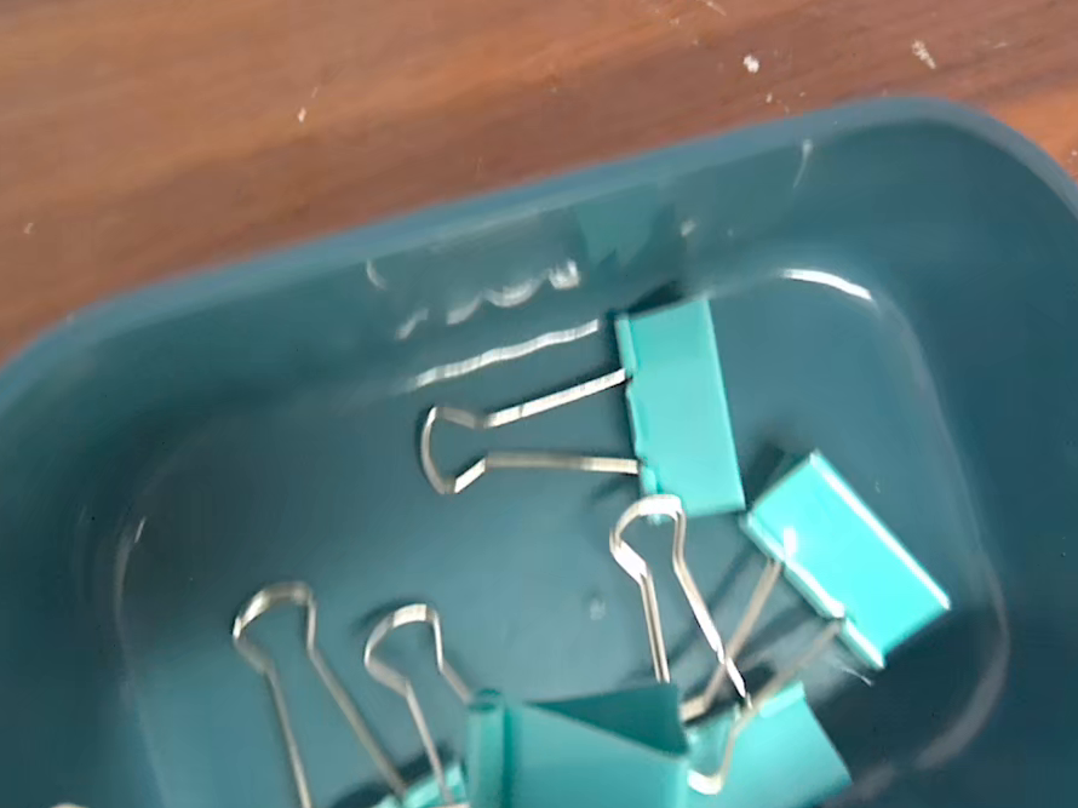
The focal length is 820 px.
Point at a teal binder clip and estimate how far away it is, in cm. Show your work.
Position in the image: (855, 574)
Endpoints: (775, 484), (910, 635)
Apparent span = sqrt((910 - 775)**2 + (635 - 484)**2) = 203 px
Actual span ~ 5.3 cm
Depth = focal length * actual span / apparent span = 820 * 5.3 / 203 = 21.4 cm
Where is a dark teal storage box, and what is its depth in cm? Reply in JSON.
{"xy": [185, 453], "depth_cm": 19.5}
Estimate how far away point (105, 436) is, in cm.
16.6
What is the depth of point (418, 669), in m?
0.202
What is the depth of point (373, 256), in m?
0.154
